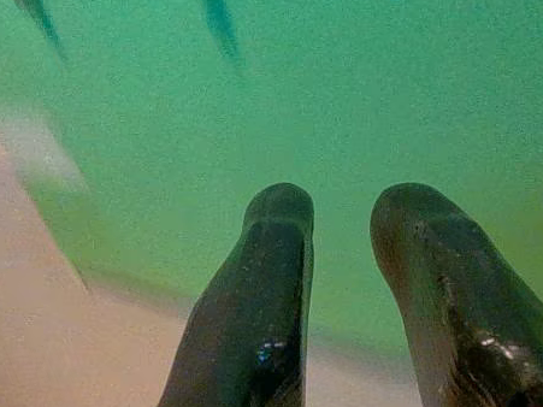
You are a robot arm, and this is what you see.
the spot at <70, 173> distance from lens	300 millimetres
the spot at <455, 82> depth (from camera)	163 millimetres
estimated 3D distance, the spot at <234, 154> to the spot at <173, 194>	54 millimetres
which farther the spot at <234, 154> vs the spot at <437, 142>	The spot at <234, 154>
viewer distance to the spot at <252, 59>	191 millimetres
